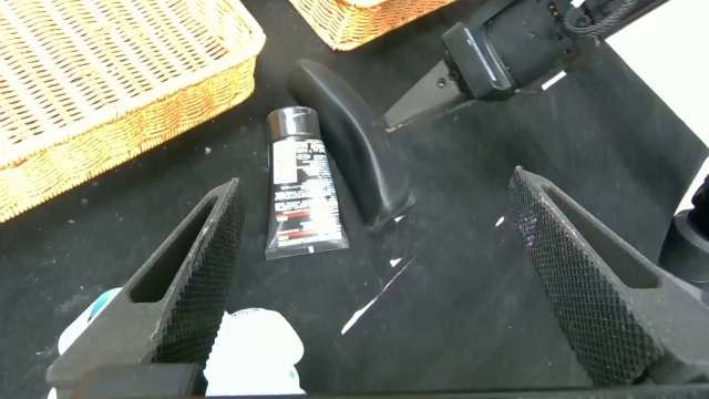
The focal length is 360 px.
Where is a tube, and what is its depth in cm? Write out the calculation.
Pixel: (301, 183)
Opposite edges: (286, 107), (307, 253)
Size in the image = √((307 − 286)² + (253 − 107)²) = 148 px
Actual size ≈ 12.9 cm
Distance from the camera = focal length × actual size ÷ size in the image = 360 × 12.9 ÷ 148 = 31.4 cm
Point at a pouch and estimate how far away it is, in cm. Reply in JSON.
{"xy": [349, 133], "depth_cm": 33.9}
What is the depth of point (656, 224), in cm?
49.4
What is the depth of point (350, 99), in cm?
35.3
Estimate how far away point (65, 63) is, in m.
0.311
